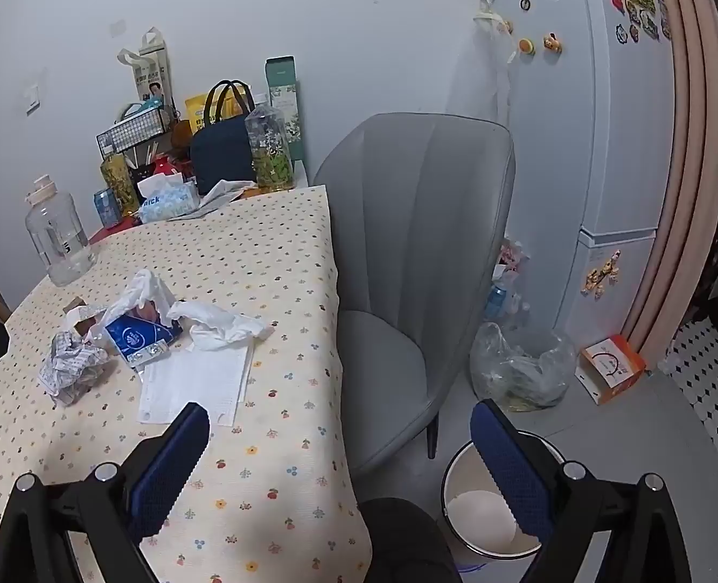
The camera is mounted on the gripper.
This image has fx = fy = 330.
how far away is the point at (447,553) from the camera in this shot 29.2 centimeters
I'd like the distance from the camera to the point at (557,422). 92.2 centimeters
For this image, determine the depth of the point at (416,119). 62.2 centimeters
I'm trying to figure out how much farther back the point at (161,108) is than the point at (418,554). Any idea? 51.2 centimeters
